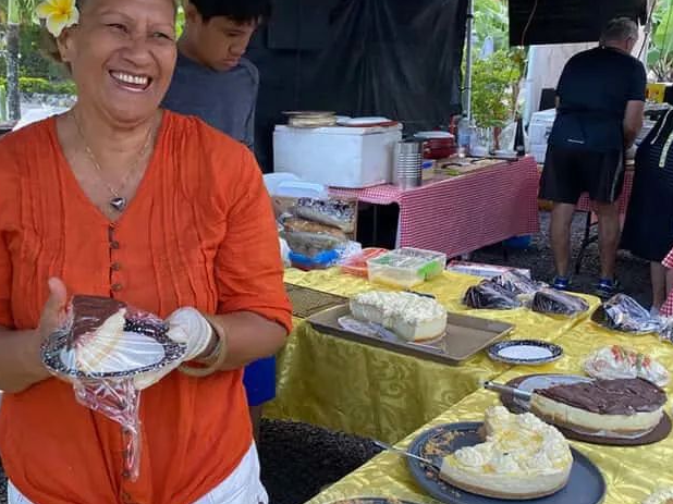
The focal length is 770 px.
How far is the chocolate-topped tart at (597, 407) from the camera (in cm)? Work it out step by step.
Edges: (530, 407), (664, 407)
True span ≈ 32.0 cm
Span in pixels = 664 - 530 = 134 px
Depth = focal length * true span / span in pixels = 770 * 32.0 / 134 = 183.9 cm
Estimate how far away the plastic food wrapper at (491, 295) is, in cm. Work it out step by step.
Edges: (462, 301), (521, 301)
True span ≈ 22.1 cm
Span in pixels = 521 - 462 = 59 px
Depth = focal length * true span / span in pixels = 770 * 22.1 / 59 = 288.4 cm
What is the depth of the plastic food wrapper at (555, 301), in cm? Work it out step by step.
Edges: (532, 296), (587, 310)
True span ≈ 20.4 cm
Span in pixels = sqrt((587 - 532)^2 + (310 - 296)^2) = 57 px
Depth = focal length * true span / span in pixels = 770 * 20.4 / 57 = 275.6 cm
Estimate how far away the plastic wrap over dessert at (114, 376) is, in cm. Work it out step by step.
Edges: (176, 340), (125, 476)
True span ≈ 22.3 cm
Span in pixels = sqrt((176 - 125)^2 + (476 - 340)^2) = 145 px
Depth = focal length * true span / span in pixels = 770 * 22.3 / 145 = 118.4 cm
